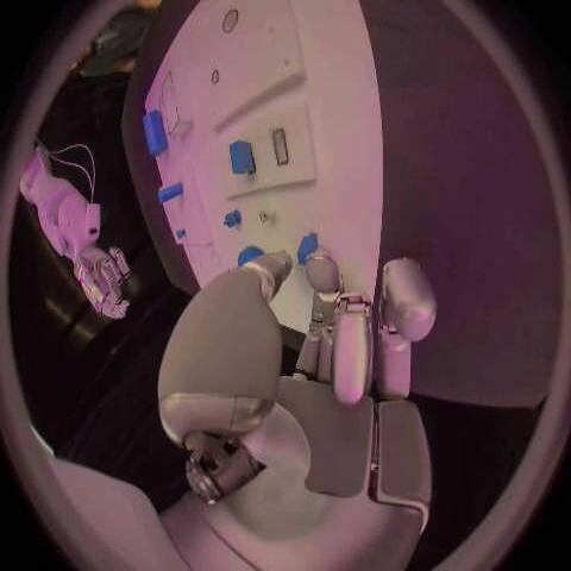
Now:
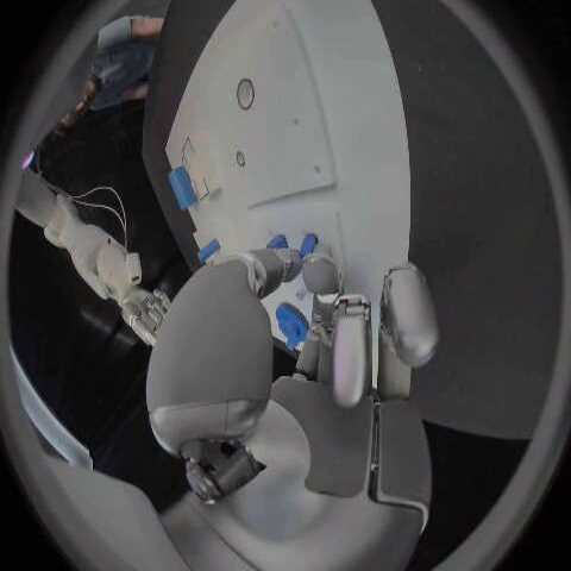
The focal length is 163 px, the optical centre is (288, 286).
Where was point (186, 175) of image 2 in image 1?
[159, 116]
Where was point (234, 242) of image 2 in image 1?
[198, 178]
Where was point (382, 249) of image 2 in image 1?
[354, 133]
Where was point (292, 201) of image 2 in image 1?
[260, 106]
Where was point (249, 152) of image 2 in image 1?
[224, 69]
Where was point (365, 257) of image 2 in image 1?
[336, 147]
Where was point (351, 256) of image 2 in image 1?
[320, 150]
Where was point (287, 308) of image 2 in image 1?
[248, 249]
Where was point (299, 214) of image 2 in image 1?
[266, 116]
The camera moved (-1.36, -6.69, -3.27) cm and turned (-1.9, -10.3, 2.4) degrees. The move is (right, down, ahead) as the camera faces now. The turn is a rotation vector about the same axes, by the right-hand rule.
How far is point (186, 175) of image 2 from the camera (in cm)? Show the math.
Same point in image 1: (159, 116)
Lens distortion: too large to triangulate
Depth ≈ 21.9 cm
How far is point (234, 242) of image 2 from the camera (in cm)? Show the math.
Same point in image 1: (198, 178)
Lens distortion: too large to triangulate
Depth ≈ 23.4 cm
